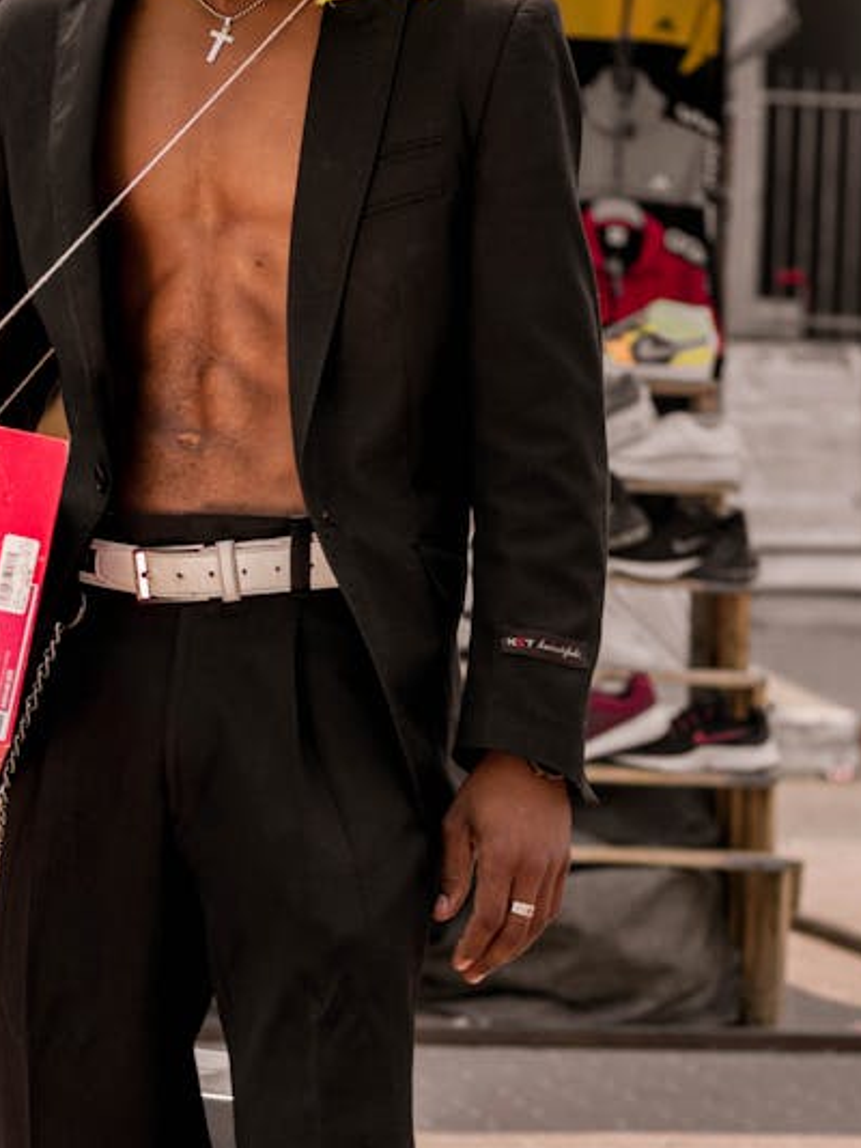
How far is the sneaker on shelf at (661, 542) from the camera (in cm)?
1610.3
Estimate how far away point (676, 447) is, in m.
16.077
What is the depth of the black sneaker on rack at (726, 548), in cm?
1617.0
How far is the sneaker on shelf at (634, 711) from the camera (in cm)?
1610.3
